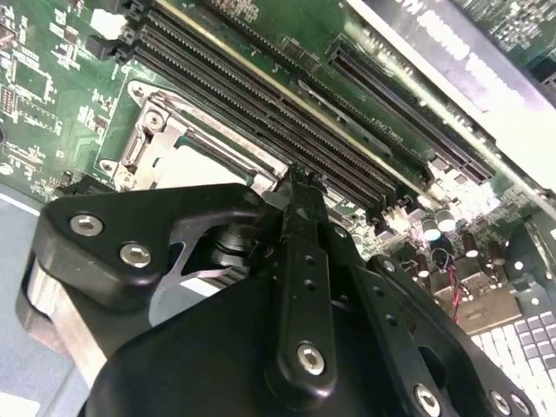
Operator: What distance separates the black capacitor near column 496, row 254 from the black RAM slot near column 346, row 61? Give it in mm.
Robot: 134 mm
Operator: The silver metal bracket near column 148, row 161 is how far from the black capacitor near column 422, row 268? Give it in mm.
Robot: 161 mm
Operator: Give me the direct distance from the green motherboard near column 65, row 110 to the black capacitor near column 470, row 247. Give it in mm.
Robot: 218 mm
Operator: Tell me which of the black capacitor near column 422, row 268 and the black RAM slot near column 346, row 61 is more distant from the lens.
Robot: the black capacitor
